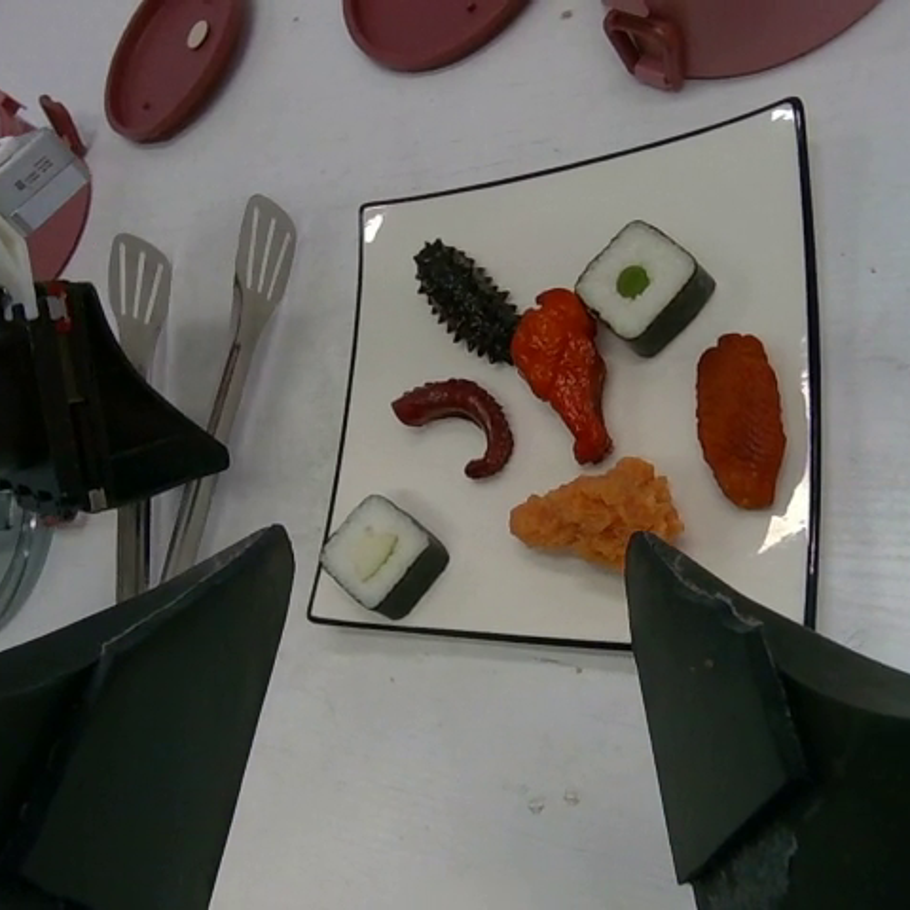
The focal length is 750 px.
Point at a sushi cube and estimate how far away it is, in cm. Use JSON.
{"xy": [383, 558], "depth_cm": 31.3}
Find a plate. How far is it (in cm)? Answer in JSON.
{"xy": [725, 188], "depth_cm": 32.0}
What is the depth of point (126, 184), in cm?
53.9
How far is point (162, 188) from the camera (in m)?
0.516
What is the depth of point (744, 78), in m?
0.330
